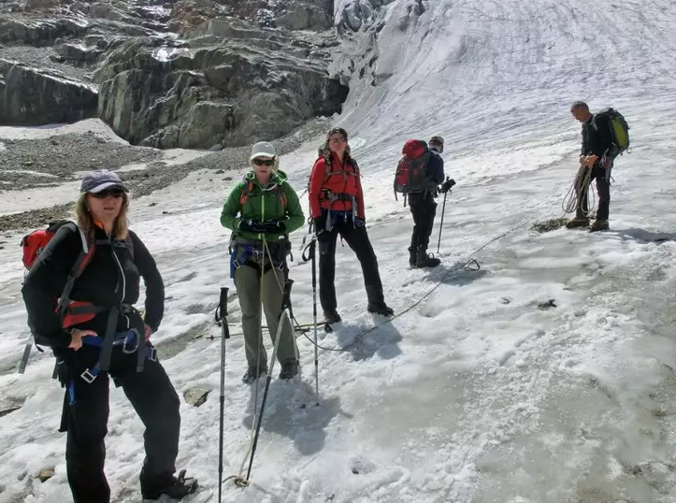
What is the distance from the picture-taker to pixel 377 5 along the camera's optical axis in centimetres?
4700

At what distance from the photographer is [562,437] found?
3.68m

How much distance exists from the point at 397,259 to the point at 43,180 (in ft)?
91.0

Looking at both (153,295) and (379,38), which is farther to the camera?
(379,38)

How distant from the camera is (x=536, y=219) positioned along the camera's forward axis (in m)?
9.54

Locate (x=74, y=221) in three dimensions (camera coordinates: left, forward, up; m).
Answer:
(1.69, 3.21, 0.19)

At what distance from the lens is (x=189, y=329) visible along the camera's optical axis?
7.02m

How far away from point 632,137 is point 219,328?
573 inches

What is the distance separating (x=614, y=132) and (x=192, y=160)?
30.4 metres

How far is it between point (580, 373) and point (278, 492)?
273cm

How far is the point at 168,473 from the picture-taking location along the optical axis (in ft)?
11.8

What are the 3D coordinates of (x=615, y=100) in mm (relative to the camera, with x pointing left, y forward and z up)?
(-12871, 23282, 6999)

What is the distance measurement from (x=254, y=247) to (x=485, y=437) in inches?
103

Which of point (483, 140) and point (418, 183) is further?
point (483, 140)

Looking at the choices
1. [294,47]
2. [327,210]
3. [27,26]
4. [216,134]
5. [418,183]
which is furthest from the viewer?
[27,26]

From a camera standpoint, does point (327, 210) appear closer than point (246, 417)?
No

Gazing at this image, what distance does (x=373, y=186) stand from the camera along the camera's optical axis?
57.6ft

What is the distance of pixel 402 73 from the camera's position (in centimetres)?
3519

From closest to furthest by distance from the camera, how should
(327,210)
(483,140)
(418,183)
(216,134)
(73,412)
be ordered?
(73,412), (327,210), (418,183), (483,140), (216,134)

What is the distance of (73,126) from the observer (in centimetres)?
4452

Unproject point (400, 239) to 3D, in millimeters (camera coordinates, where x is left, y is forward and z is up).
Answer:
(-1265, 10150, 236)

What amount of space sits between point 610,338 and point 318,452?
298 cm

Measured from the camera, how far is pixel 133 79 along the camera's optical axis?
4348cm
